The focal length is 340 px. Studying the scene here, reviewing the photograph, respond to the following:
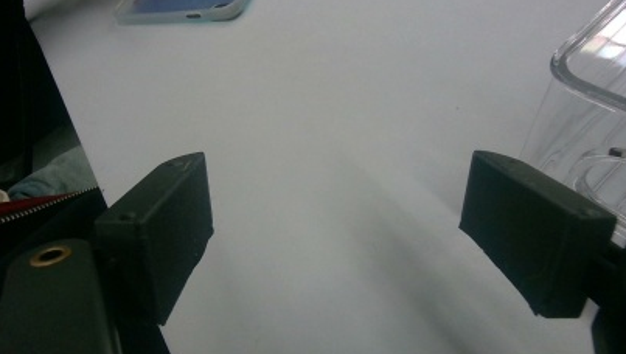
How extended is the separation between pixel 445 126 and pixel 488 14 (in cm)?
8.8

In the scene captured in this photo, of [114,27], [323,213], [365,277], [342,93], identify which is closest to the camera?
[365,277]

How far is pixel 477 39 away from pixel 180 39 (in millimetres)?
232

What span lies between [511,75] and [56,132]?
137.4cm

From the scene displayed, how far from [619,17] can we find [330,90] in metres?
0.157

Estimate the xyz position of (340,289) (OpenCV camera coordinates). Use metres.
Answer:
(0.012, 0.050, 0.148)

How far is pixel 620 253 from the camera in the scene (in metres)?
0.063

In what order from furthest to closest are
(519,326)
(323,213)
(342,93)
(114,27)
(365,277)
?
(114,27) → (342,93) → (323,213) → (365,277) → (519,326)

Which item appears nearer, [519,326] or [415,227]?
[519,326]

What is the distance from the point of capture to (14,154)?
1127 mm

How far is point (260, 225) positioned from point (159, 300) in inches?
4.05

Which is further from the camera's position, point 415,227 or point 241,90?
point 241,90

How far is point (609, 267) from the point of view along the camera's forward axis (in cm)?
6.3

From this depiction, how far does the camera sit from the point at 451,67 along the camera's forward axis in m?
0.192

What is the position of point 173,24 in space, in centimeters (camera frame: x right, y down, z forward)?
(-12.8, -14.0, 30.7)

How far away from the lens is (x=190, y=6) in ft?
1.006

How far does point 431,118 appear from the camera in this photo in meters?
0.179

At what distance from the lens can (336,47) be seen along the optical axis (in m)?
0.228

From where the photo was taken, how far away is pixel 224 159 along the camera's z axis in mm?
207

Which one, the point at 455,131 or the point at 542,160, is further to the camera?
the point at 455,131

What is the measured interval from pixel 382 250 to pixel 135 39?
0.984 feet

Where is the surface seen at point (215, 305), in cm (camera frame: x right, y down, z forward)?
(-4.7, 6.2, 16.1)

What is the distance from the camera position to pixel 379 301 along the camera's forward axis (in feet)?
0.463
